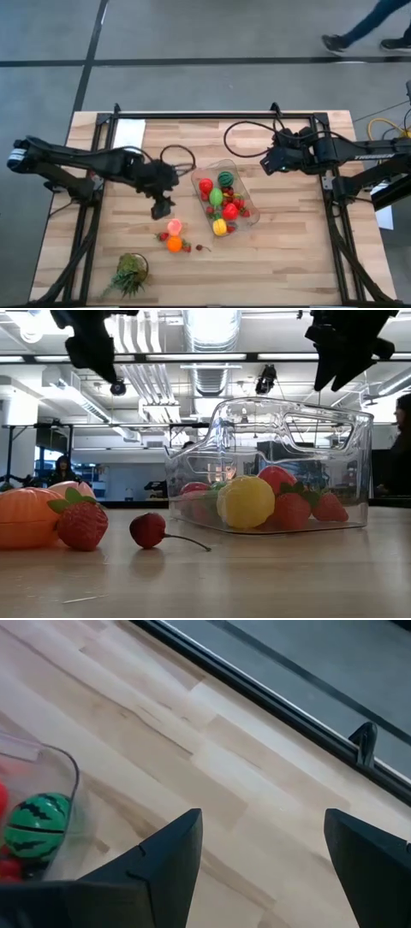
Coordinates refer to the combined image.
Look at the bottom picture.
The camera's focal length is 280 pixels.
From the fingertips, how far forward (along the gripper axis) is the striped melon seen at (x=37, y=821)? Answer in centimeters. 10.9 cm
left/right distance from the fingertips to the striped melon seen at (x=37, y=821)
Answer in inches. left: 7.3 in
